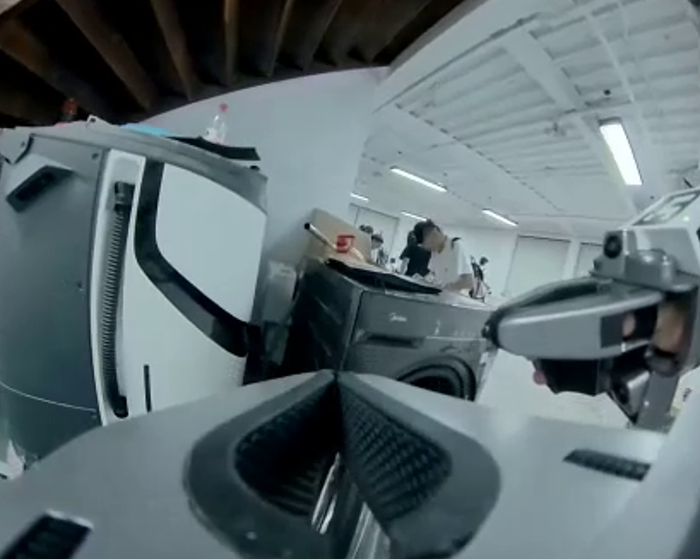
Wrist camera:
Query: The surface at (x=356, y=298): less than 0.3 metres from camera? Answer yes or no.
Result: No.
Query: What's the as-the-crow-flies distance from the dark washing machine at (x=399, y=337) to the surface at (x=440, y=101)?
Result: ~2.66 metres.
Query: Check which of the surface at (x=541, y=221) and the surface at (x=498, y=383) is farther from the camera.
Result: The surface at (x=541, y=221).
